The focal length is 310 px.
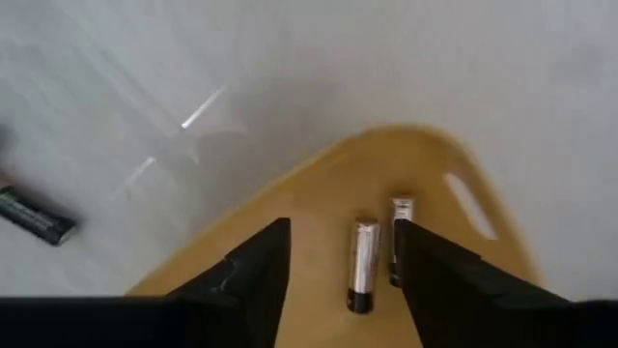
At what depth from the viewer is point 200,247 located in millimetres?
166

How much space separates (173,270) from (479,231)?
16.9 centimetres

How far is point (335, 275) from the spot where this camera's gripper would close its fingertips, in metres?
0.070

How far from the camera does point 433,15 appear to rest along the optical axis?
0.149 metres

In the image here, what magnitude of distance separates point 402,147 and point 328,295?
0.089 m

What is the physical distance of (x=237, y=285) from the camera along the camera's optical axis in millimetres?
61

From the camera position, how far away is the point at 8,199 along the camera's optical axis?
145mm

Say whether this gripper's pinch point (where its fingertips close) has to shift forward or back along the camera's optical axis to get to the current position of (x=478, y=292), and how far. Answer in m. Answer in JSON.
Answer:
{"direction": "back", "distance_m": 0.050}

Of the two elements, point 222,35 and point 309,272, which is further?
point 309,272

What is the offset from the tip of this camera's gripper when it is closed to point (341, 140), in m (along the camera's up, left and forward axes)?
(0.036, -0.004, 0.050)

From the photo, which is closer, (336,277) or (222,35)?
(222,35)

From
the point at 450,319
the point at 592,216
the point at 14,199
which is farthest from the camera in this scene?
the point at 592,216

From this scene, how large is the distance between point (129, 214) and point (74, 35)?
8.7 centimetres

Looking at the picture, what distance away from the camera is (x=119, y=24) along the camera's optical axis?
14.3cm

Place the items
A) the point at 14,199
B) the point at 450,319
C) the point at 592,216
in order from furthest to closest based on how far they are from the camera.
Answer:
the point at 592,216
the point at 14,199
the point at 450,319

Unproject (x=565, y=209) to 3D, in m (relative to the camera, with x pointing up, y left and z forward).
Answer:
(-0.018, -0.141, 0.173)

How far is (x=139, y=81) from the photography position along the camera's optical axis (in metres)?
0.148

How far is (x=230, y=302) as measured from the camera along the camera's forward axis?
0.054 meters

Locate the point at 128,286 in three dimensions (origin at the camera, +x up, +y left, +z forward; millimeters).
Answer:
(-60, 99, 169)

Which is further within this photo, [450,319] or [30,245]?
[30,245]

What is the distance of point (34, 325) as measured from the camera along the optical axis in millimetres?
36

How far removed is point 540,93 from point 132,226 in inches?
8.71

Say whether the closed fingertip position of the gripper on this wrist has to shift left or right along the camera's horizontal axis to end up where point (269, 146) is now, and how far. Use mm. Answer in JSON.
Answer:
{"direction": "left", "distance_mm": 32}

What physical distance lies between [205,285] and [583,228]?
8.25 inches

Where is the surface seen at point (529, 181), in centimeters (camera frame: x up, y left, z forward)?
(-0.3, -11.8, 16.9)

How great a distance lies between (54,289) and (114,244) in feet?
0.140

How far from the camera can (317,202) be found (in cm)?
16.4
